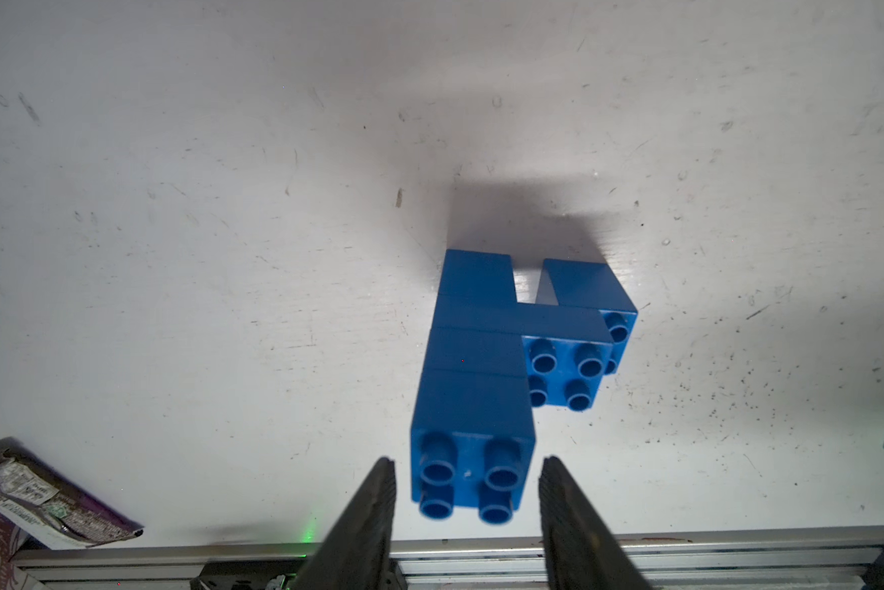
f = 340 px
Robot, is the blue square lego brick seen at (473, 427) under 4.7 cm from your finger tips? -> Yes
